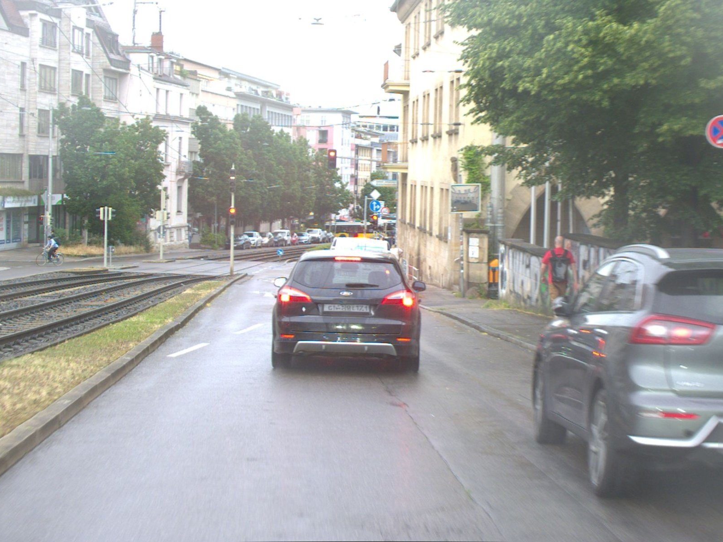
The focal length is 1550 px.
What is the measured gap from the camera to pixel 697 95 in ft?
77.8

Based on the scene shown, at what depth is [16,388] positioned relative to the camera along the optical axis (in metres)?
13.8

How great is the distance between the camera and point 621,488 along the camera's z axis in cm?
904

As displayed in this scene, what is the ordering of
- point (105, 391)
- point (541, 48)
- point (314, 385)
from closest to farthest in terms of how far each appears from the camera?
point (105, 391) < point (314, 385) < point (541, 48)

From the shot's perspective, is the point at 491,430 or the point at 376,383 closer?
the point at 491,430

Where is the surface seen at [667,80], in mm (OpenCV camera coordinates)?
(4520, -2798, 22890)

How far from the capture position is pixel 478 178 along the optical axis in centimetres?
5034

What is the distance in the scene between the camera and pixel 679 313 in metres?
8.91

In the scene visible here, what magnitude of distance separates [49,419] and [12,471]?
233cm

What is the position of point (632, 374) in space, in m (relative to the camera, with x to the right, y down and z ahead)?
(1.57, 0.60, 8.96)

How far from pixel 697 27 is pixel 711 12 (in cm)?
109

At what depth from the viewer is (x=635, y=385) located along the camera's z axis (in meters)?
8.80

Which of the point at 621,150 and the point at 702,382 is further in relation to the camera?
the point at 621,150

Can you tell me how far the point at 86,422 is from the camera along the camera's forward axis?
1305 cm

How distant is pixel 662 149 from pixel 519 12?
401 centimetres

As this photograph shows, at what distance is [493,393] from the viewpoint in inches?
647

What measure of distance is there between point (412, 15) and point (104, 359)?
201 feet

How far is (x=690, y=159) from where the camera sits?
86.1 feet

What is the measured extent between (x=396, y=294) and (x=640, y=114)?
9.95 meters

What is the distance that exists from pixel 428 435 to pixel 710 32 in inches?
471

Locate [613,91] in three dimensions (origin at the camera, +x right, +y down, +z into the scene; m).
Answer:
(3.87, -2.73, 23.75)

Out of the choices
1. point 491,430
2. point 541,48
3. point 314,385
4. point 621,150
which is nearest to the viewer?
point 491,430

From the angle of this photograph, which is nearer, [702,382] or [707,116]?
[702,382]
